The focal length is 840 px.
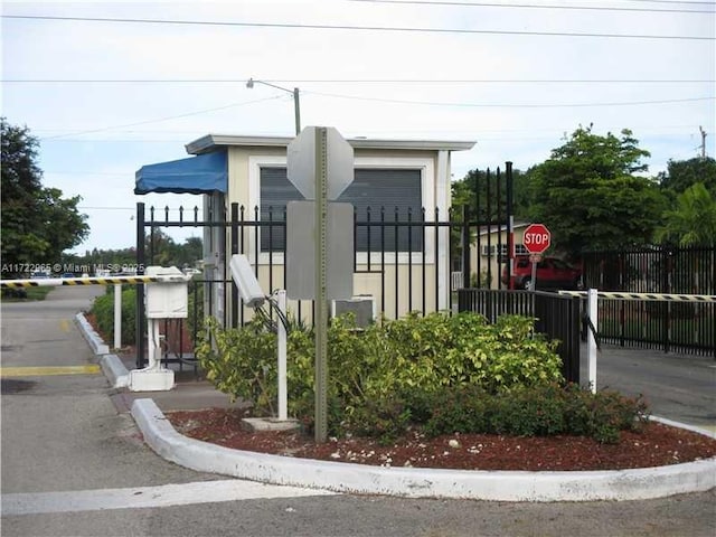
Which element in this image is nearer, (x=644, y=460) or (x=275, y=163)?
(x=644, y=460)

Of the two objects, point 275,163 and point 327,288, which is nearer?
point 327,288

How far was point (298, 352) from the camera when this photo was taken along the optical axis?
7.87m

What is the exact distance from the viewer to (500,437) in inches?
266

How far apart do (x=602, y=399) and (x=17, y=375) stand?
9348mm

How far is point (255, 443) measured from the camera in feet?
22.6

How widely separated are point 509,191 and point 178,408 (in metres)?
4.43

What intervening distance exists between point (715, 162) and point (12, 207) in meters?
43.2

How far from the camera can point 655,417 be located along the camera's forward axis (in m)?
8.20

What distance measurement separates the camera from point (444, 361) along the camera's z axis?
790 cm

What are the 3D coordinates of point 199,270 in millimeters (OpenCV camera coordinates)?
(-2829, 30, 15031)

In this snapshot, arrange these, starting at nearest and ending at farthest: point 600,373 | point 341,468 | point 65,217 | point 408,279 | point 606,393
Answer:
point 341,468 < point 606,393 < point 408,279 < point 600,373 < point 65,217

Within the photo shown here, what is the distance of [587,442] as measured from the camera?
6645 millimetres

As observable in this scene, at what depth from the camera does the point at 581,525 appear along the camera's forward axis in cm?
536

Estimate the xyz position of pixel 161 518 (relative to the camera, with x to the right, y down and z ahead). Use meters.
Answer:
(-1.27, 1.62, 5.43)

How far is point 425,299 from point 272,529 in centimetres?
683

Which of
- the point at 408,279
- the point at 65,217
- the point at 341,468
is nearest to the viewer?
the point at 341,468

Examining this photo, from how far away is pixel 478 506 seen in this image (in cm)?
571

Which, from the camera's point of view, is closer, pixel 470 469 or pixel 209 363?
pixel 470 469

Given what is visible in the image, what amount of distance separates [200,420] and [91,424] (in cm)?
145

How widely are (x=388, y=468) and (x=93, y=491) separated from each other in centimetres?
215

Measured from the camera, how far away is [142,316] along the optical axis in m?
11.2

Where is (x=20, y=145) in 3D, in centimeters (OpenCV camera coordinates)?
(-1667, -605, 4156)
